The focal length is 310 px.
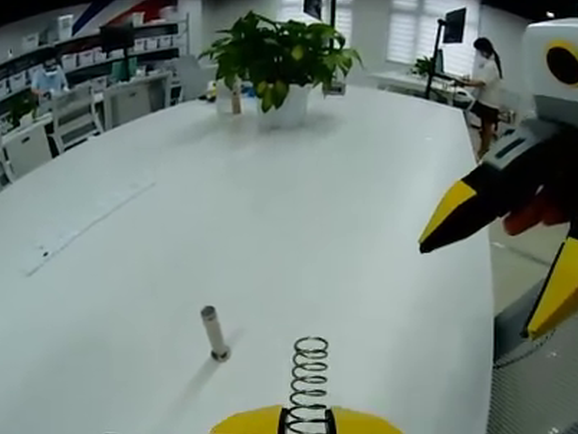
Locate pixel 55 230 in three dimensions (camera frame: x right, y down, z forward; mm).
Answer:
(-406, 2, 415)

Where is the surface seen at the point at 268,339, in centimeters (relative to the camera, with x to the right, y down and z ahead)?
(-2.0, 10.7, 25.1)

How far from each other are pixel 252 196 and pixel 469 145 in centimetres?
75.2

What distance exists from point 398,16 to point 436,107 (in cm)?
435.6

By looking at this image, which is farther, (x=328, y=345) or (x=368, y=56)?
(x=368, y=56)

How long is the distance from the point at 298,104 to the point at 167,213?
504 millimetres

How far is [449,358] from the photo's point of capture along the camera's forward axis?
226 mm

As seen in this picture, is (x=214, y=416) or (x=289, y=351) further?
(x=289, y=351)

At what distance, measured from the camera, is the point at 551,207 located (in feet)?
0.472

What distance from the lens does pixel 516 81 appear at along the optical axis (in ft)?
11.932

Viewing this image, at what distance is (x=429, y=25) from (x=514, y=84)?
5.717 feet

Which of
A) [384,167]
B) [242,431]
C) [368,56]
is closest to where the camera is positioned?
[242,431]

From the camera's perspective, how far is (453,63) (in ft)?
13.559

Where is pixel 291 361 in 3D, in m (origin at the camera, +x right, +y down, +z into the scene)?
(0.001, 0.119, 0.232)

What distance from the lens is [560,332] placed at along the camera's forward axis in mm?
182

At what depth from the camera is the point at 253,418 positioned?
0.082 m

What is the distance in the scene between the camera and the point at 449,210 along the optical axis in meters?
0.154

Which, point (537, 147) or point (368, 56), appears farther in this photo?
point (368, 56)

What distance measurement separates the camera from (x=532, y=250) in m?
1.715

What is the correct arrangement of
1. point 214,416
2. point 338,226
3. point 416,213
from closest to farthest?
point 214,416 < point 338,226 < point 416,213

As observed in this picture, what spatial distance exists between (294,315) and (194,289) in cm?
11.0

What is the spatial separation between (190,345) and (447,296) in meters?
0.271

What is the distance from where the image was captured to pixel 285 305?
287mm
